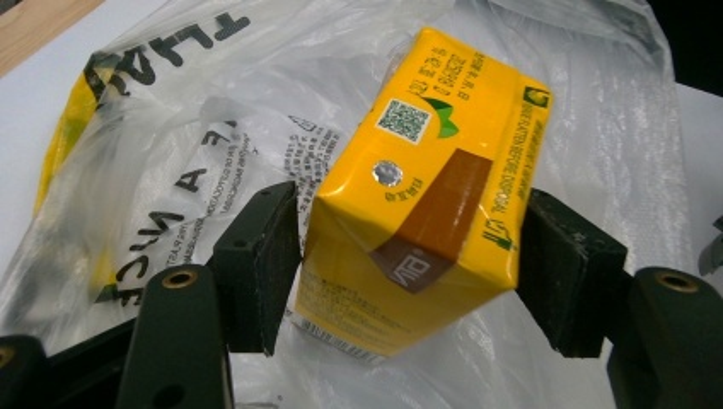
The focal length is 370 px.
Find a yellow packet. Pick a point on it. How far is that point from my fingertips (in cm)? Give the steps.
Where the fingertips would meet: pixel (394, 211), depth ≈ 11.2 cm
Yellow packet: pixel (420, 200), depth ≈ 7.1 cm
Forward = object depth − fingertip depth = 7.1 − 11.2 = -4.1 cm
Right of the fingertips ≈ 0.1 cm
Down from the fingertips ≈ -0.3 cm
Total distance = √(forward² + right² + down²) = √((-4.1)² + 0.1² + (-0.3)²) = 4.1 cm
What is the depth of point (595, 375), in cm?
17.2
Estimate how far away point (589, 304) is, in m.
0.071
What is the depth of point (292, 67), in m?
0.220
